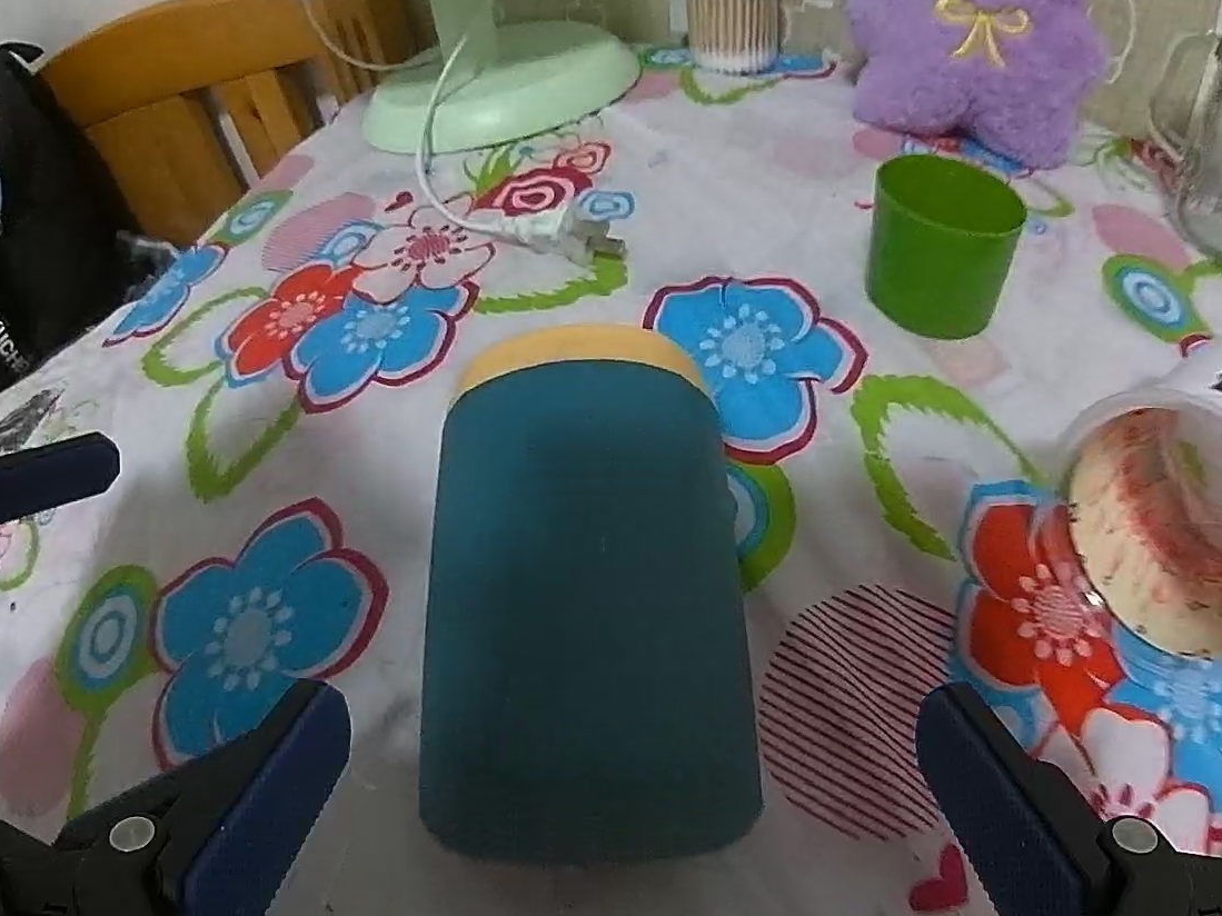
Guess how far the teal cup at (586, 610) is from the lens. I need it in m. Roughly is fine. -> Depth: 0.12 meters.
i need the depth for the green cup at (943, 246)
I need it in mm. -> Roughly 186 millimeters.
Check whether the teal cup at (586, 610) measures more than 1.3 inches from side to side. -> yes
